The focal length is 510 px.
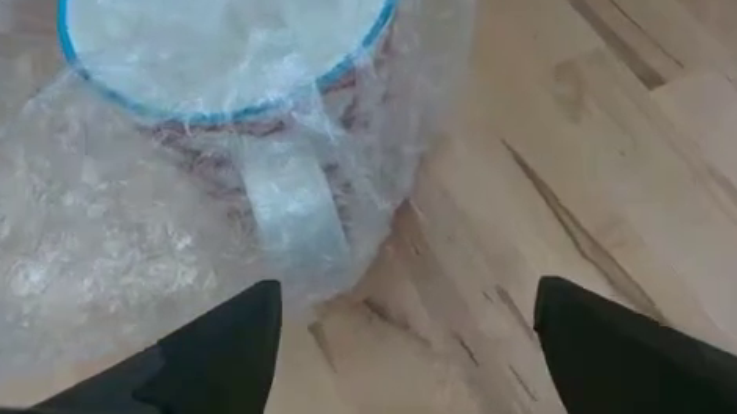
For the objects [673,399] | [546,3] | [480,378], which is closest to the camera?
[673,399]

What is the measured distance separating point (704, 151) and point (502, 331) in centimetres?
11.2

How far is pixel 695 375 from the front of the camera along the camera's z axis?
0.064m

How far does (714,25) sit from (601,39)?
0.166 ft

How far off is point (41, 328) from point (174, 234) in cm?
6.1

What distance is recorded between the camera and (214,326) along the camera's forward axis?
0.256 feet

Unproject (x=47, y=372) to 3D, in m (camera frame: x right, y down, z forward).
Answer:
(-0.120, 0.062, 0.185)

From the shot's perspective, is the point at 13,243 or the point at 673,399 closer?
the point at 673,399

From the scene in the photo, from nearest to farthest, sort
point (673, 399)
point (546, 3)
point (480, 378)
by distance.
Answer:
point (673, 399) → point (480, 378) → point (546, 3)

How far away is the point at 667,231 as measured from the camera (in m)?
0.190

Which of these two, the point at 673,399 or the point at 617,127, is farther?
the point at 617,127

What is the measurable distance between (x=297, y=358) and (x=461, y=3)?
0.601ft

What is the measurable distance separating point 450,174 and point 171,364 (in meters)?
0.158

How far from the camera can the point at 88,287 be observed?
197mm

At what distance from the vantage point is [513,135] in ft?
0.702

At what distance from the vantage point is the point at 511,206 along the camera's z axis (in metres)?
0.200

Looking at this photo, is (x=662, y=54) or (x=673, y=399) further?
(x=662, y=54)

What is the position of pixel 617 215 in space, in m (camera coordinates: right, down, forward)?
(0.095, 0.003, 0.195)

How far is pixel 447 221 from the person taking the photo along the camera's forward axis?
0.199m

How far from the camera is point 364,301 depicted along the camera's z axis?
0.188m

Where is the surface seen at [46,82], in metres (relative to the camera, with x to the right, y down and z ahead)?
(-0.160, -0.062, 0.247)

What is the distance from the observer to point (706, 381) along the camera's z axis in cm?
6.3

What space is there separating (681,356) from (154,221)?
191mm
